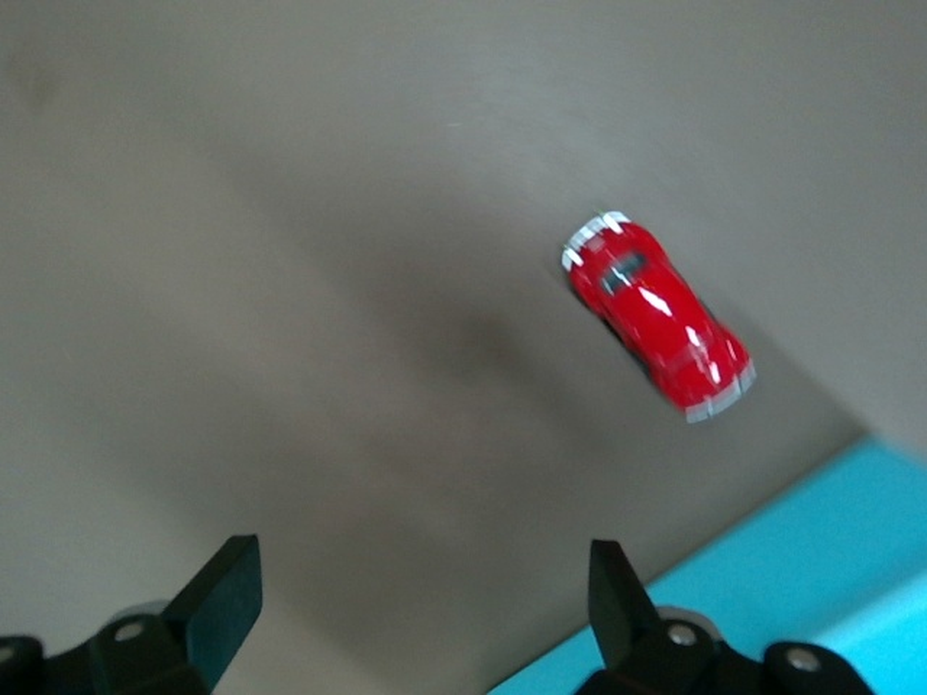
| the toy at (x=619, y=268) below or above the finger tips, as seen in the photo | above |
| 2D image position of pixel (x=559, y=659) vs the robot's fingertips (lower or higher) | lower |
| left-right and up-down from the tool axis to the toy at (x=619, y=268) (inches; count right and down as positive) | (3.3, -3.4) |
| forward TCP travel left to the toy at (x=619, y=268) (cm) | 11.3 |
